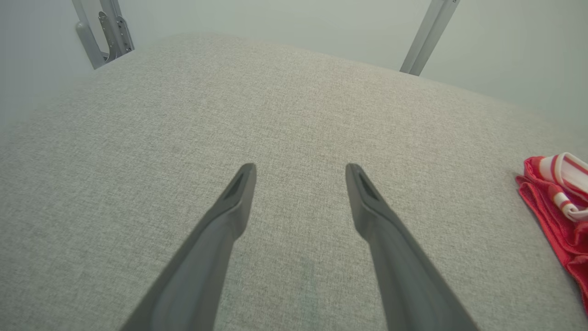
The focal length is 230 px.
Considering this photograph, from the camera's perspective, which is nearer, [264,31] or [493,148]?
[493,148]

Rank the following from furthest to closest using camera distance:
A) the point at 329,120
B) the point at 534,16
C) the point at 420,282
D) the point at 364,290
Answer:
the point at 534,16, the point at 329,120, the point at 364,290, the point at 420,282

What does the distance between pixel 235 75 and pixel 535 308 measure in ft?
1.19

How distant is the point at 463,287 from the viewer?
15.3 cm

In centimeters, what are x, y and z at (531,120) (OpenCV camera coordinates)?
(37.8, -6.4, 34.0)

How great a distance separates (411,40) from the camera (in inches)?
27.27

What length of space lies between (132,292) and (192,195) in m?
0.07

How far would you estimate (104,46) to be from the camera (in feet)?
2.47

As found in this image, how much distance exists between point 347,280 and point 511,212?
0.575ft

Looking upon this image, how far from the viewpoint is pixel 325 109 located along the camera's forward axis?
0.870 feet

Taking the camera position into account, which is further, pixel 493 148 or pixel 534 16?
pixel 534 16

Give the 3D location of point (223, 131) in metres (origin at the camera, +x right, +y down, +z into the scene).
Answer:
(-0.069, -0.028, 0.220)

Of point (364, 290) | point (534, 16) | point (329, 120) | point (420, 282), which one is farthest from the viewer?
point (534, 16)

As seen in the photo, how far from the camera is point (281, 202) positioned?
178 millimetres

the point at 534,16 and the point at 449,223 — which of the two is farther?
the point at 534,16

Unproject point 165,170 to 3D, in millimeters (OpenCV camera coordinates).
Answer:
(-107, 9, 184)

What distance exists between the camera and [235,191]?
0.09 metres

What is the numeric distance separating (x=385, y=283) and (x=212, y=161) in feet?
0.54

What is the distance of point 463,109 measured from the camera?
319mm

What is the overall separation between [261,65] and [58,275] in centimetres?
30.2

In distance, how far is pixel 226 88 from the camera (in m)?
0.27

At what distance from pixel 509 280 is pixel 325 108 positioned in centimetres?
22.4

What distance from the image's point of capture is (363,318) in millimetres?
136
